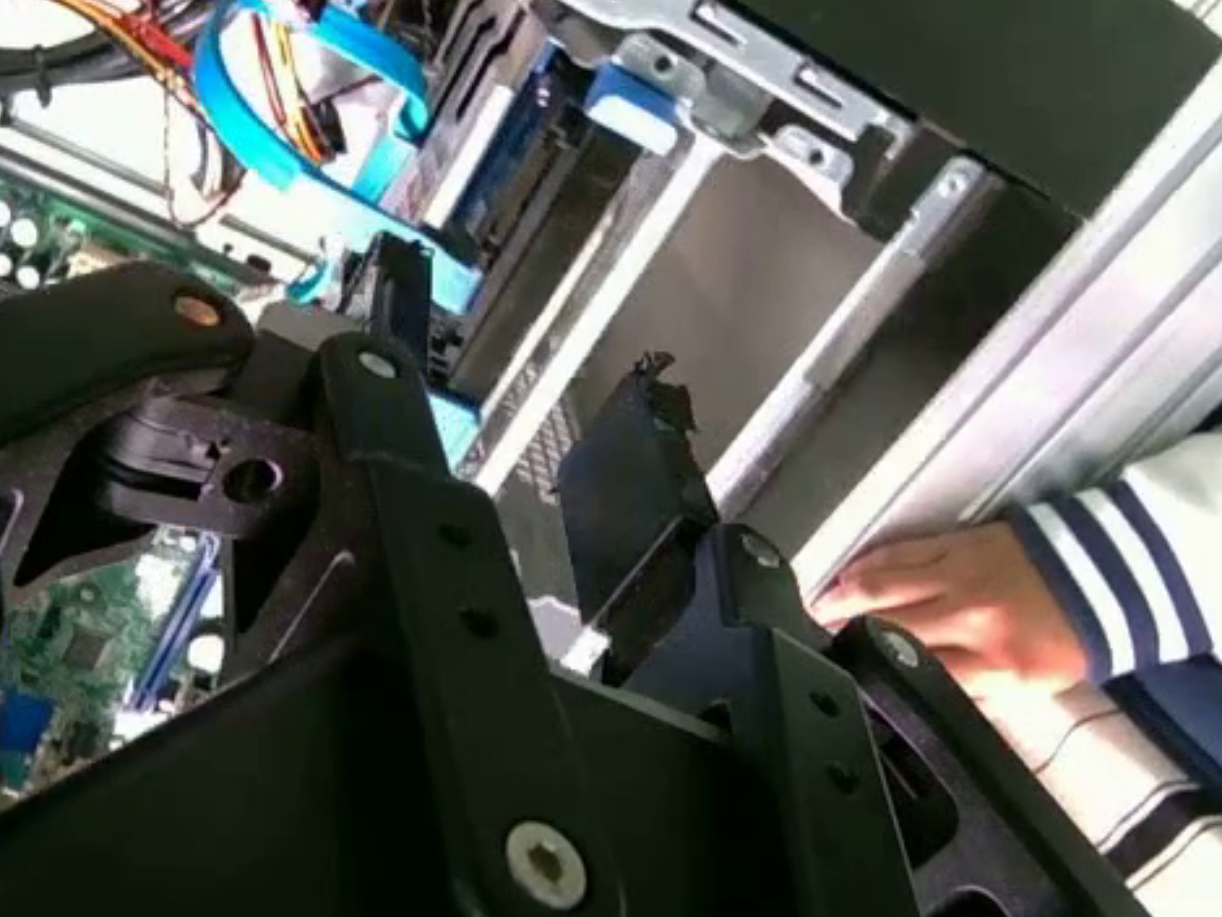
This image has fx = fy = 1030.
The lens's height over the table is 34.1 centimeters.
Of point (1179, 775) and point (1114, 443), point (1114, 443) is lower.
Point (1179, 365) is 0.0 centimeters above the table.
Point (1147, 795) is 9.1 centimeters above the table.
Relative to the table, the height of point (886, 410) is 17.3 centimeters.
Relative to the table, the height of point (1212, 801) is 10.5 centimeters.
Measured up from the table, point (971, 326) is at 17.3 centimeters.
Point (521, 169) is 14.7 centimeters above the table.
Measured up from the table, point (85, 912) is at 30.7 centimeters.
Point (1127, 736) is 6.9 centimeters above the table.
